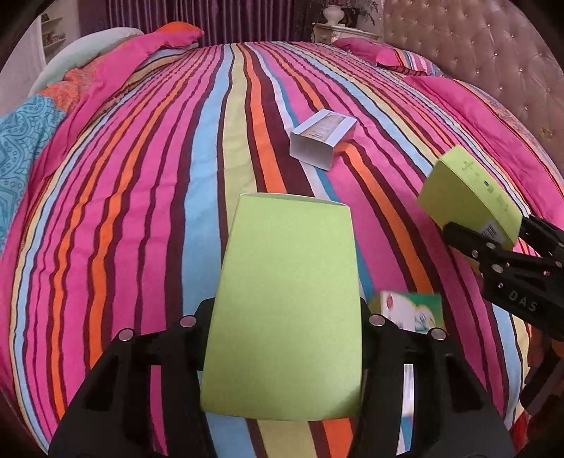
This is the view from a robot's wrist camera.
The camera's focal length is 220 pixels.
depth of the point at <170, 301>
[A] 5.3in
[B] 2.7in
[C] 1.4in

A

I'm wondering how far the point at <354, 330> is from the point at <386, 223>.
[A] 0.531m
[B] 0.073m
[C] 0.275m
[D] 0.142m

D

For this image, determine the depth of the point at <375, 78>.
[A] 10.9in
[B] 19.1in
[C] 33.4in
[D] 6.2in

B

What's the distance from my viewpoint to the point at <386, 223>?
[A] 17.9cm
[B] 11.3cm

A

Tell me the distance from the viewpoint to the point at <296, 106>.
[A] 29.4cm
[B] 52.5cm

A

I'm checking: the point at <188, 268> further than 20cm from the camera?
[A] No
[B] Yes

A

